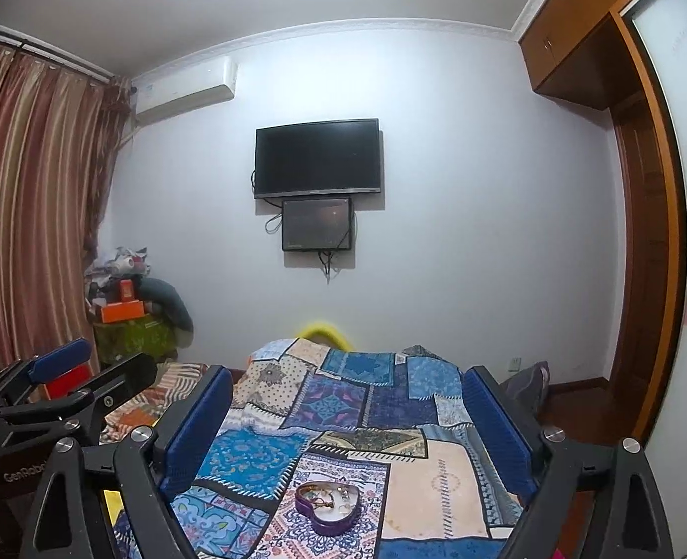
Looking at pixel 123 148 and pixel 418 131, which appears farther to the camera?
pixel 123 148

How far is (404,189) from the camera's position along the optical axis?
1.644 meters

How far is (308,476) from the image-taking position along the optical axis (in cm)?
46.2

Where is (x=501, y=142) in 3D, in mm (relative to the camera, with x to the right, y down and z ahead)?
(943, -823, 1537)

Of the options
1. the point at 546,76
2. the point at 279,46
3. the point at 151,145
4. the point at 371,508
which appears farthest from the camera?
the point at 151,145

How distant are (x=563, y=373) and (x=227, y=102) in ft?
9.570

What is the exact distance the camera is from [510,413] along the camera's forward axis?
0.094 metres

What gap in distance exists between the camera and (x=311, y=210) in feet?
5.391

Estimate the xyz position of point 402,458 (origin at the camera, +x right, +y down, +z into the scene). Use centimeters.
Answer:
(11.5, 34.9, 52.2)

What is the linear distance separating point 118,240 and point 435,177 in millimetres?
2294

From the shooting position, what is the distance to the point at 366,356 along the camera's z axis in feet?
3.747

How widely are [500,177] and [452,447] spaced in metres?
1.545

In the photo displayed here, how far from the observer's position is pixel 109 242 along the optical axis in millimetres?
1895

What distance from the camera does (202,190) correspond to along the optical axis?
5.888 ft

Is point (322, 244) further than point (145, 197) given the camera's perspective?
No

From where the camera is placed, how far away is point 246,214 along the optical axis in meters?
1.773

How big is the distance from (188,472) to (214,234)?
192.1 centimetres

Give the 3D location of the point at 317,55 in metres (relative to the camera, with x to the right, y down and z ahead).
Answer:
(-0.168, -1.459, 1.615)

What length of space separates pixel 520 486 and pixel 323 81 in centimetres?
203.8

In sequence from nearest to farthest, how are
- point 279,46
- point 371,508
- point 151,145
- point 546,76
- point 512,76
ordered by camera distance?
point 371,508 < point 546,76 < point 512,76 < point 279,46 < point 151,145

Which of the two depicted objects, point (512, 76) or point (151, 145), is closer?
point (512, 76)

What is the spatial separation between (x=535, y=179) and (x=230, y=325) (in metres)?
2.109

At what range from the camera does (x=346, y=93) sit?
162.5 centimetres
